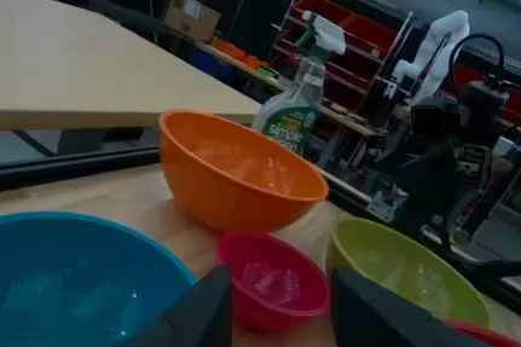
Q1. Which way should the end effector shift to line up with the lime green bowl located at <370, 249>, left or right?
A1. right

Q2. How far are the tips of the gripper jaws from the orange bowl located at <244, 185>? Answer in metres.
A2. approx. 0.273 metres

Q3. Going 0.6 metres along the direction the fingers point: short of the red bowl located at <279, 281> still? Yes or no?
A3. no

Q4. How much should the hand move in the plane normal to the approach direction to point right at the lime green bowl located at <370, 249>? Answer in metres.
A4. right: 0.137 metres / down: 0.152 metres

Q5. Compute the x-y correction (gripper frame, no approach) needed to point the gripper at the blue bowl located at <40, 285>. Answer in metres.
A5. left: 0.154 metres / down: 0.075 metres

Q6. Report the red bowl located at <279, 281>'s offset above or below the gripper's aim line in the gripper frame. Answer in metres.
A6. down: 0.133 metres

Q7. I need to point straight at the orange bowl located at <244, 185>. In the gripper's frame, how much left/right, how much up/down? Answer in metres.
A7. left: 0.020 metres / down: 0.043 metres

